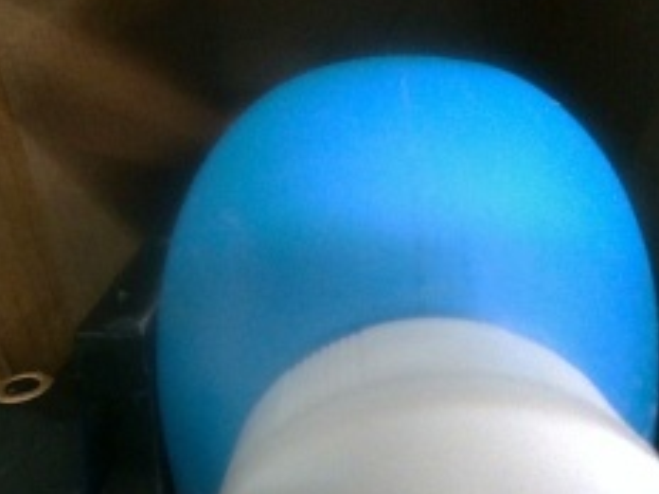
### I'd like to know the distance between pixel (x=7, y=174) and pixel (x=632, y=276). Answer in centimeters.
Around 8.0 centimetres, point to point.

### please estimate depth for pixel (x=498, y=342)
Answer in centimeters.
6.7 centimetres or so.

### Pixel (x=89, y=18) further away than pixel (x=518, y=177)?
yes

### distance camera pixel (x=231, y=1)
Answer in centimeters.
Its depth is about 19.9 centimetres.

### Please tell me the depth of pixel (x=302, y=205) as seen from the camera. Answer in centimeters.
Its depth is about 7.2 centimetres.

